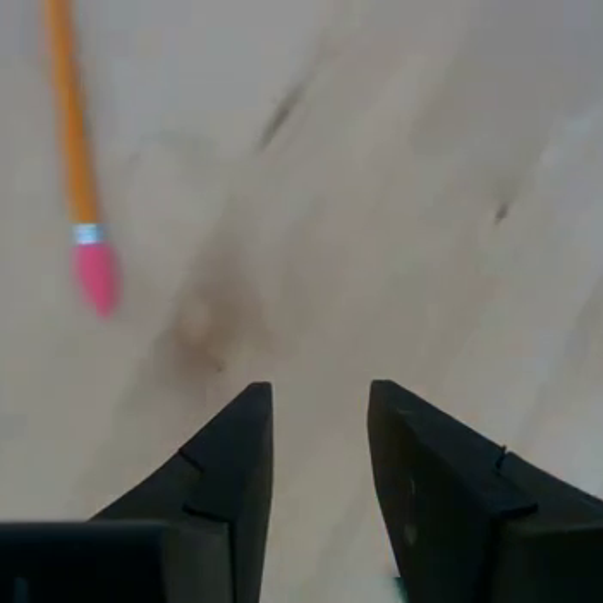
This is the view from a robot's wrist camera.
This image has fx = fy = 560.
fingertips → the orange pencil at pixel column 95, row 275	108 millimeters.
